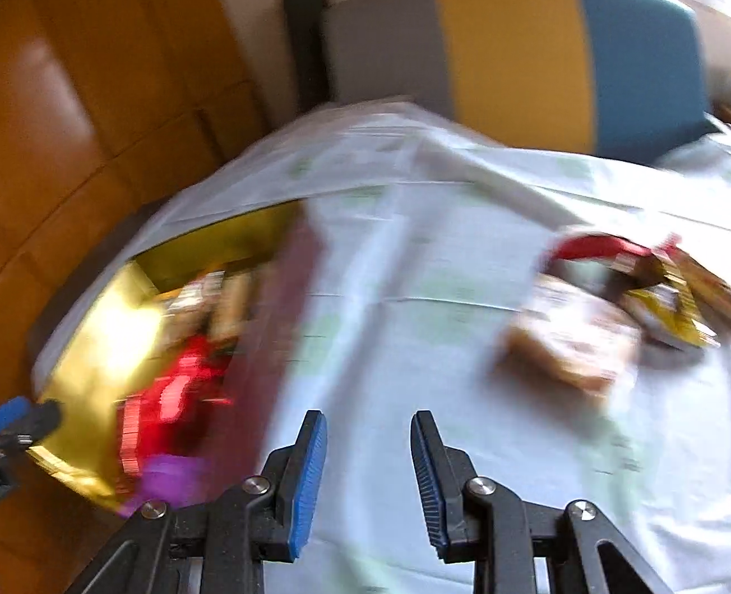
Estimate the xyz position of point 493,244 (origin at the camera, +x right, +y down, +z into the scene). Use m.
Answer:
(0.102, -0.044, 0.262)

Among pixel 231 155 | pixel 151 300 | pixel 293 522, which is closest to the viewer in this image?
pixel 293 522

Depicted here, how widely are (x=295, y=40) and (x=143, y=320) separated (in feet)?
3.53

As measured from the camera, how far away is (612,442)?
13.3cm

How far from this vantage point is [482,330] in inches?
8.12

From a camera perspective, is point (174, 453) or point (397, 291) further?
point (397, 291)

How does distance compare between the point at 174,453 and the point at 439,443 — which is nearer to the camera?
the point at 439,443

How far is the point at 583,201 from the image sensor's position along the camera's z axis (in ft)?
0.92

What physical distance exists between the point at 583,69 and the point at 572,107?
11.5 cm

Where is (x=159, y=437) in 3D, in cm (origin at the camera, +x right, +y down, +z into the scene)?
(-13.3, 8.7, 17.8)

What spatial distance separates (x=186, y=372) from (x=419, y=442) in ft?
0.58

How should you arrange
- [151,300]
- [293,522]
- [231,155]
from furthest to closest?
[231,155] → [151,300] → [293,522]

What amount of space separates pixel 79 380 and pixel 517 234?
0.46 metres

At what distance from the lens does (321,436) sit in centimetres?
10.4

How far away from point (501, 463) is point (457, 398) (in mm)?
45

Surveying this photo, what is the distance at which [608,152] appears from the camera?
0.68 metres

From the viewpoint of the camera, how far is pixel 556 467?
0.443 feet

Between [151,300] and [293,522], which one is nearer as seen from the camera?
[293,522]

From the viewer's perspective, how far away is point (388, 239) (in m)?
0.30

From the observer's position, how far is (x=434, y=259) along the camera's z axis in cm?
26.5

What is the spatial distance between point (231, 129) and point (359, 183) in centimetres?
109.3

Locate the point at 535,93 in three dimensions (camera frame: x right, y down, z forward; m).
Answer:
(0.427, -0.531, 0.693)

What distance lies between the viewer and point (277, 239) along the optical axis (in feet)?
1.06
